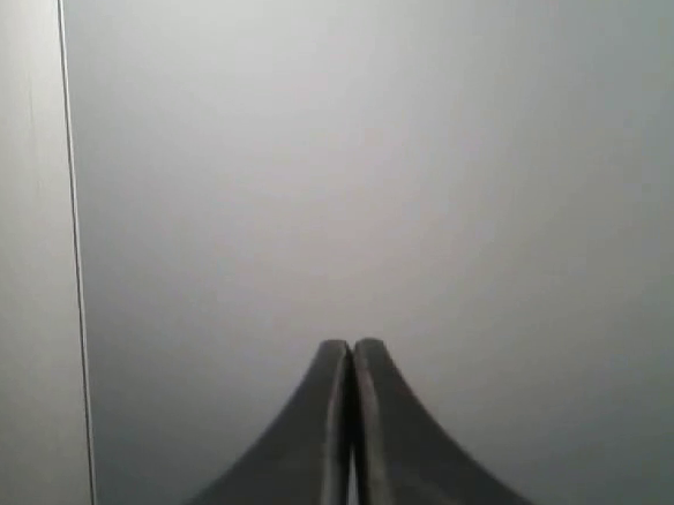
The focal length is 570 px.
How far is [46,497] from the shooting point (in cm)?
93.7

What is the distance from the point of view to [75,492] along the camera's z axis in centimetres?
94.8

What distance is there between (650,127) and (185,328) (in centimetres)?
76.4

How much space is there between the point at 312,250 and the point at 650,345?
551mm

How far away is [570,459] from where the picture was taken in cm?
94.4

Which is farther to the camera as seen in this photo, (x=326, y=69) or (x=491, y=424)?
(x=491, y=424)

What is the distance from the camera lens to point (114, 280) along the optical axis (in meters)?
0.889

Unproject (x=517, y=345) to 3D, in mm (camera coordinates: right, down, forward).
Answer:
(287, 147, 907)

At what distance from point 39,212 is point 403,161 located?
553mm

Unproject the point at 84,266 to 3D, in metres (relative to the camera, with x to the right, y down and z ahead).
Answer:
(-0.387, 0.022, 0.885)

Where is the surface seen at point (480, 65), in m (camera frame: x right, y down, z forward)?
(0.208, -0.271, 0.813)

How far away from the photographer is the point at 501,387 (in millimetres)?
924

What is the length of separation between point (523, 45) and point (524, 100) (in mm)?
77

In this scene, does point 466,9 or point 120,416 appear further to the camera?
point 120,416

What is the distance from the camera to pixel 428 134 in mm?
838

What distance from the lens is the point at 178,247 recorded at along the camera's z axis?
34.60 inches

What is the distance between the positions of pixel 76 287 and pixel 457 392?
2.040ft

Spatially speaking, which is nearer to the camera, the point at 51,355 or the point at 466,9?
the point at 466,9

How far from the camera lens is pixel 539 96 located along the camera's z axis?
82.2 centimetres

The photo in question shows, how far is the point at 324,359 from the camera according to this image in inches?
4.41

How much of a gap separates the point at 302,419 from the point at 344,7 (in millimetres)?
805
